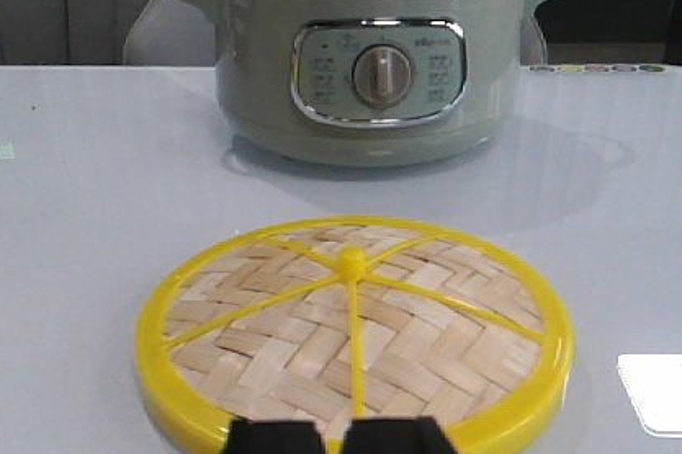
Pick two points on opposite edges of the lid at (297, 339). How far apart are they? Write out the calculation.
Real size ~ 21.4 cm
Opposite edges: (136, 335), (571, 348)
Size in pixels = sqrt((571 - 136)**2 + (348 - 335)**2) = 435 px
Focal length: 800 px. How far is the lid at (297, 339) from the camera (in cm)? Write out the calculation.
Depth = focal length * real size / size in pixels = 800 * 21.4 / 435 = 39.4 cm
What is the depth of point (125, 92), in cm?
79.4
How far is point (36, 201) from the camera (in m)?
0.581
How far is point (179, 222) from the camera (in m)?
0.549
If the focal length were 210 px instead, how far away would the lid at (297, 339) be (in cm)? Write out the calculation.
Depth = focal length * real size / size in pixels = 210 * 21.4 / 435 = 10.3 cm
